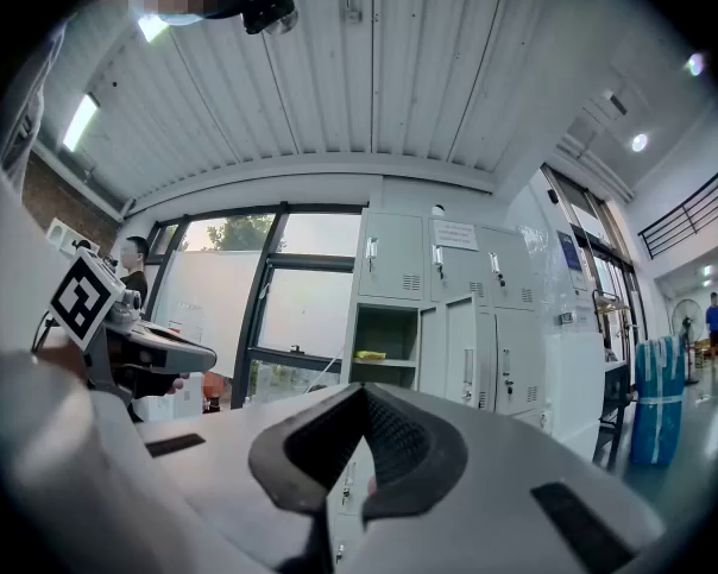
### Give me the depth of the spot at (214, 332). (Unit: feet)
5 ft

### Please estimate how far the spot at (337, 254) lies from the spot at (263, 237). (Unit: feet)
3 ft

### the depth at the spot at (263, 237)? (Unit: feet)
6 ft

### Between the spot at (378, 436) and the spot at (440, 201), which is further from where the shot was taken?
the spot at (440, 201)

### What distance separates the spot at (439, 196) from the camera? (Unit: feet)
5 ft

